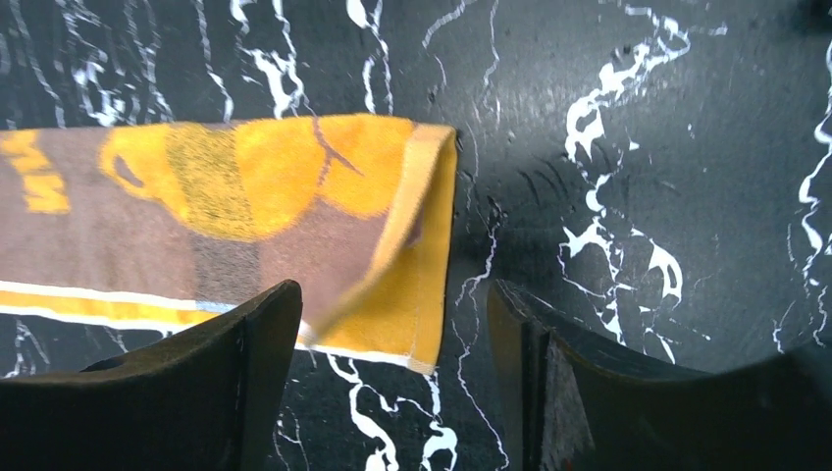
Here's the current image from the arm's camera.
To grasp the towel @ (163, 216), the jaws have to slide left.
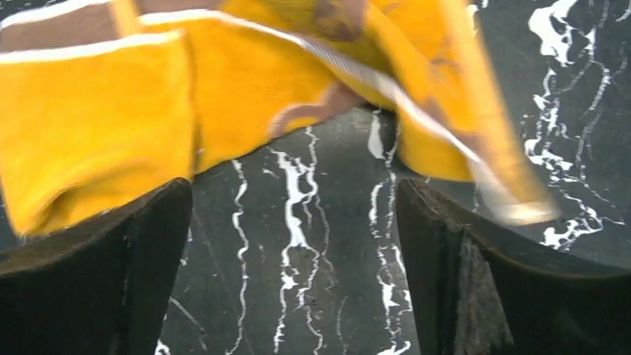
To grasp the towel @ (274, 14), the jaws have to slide left.
